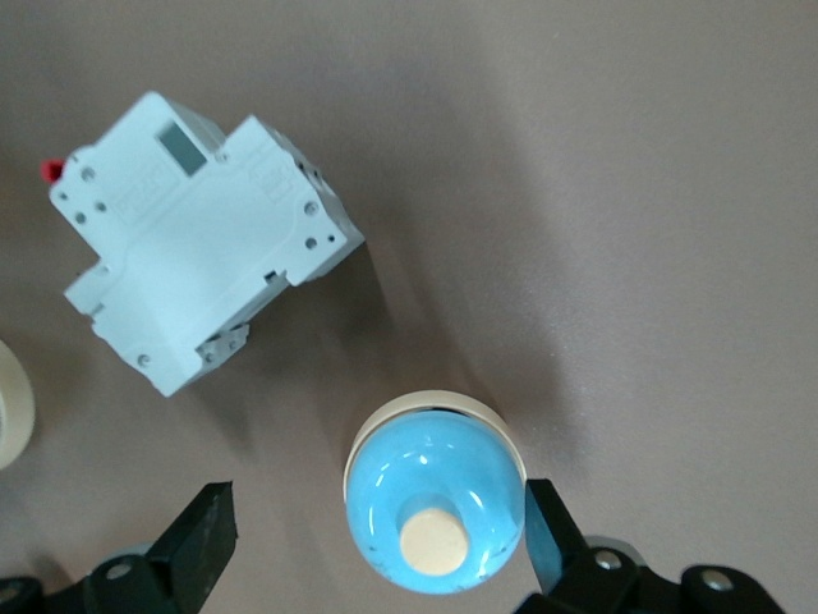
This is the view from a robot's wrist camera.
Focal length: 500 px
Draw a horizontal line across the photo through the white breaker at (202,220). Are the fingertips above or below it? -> Below
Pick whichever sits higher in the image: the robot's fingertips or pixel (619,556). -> The robot's fingertips
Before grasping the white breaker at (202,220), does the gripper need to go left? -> Yes
